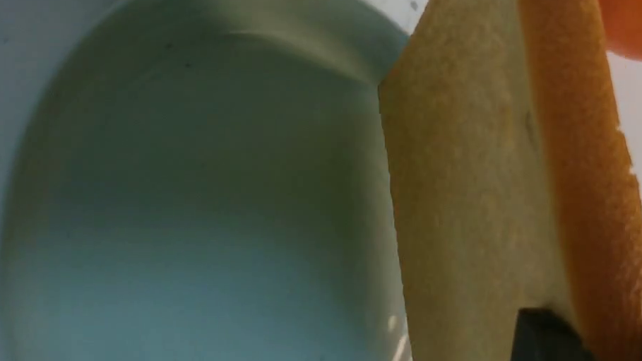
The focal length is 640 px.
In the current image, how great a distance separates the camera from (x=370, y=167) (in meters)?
0.245

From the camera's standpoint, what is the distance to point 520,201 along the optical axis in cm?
13.0

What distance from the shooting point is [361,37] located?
25.1cm

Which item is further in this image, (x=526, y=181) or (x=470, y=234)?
(x=470, y=234)

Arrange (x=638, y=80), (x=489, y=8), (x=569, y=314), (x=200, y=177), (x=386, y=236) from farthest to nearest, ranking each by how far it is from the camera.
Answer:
(x=638, y=80) > (x=386, y=236) > (x=200, y=177) > (x=489, y=8) > (x=569, y=314)

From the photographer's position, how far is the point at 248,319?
7.96 inches

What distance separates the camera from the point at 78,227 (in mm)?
174

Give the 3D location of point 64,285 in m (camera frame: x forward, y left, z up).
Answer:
(0.167, 0.067, -0.027)

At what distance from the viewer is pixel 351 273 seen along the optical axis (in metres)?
0.230

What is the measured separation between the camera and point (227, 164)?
207mm

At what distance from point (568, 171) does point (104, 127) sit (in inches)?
4.98

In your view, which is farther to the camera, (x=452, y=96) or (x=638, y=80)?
(x=638, y=80)

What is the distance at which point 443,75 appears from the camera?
0.172 m

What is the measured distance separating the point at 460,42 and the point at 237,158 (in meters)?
0.085

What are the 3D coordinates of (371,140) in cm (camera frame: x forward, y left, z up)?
(24.8, -2.0, 1.6)

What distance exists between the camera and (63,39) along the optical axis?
6.64 inches

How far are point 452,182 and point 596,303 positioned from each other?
0.068 metres

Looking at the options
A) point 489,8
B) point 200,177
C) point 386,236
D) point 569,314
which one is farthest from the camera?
point 386,236

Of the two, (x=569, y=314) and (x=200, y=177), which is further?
(x=200, y=177)

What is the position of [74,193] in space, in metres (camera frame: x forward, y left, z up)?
(0.174, 0.067, -0.004)

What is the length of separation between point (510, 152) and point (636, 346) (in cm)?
4.8

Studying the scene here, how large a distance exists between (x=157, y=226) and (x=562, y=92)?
11.9cm
